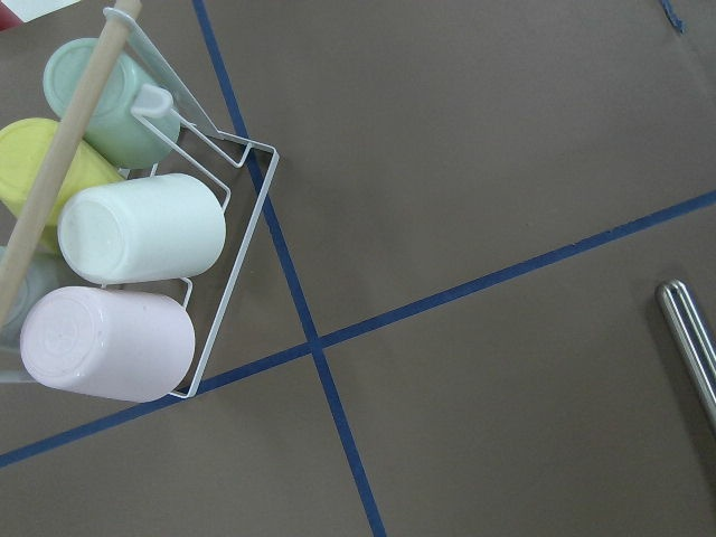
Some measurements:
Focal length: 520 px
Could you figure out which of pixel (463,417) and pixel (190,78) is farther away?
Pixel (190,78)
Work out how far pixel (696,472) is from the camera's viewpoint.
About 40 centimetres
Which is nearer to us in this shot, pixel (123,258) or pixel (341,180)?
Pixel (123,258)
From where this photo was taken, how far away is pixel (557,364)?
About 42 centimetres
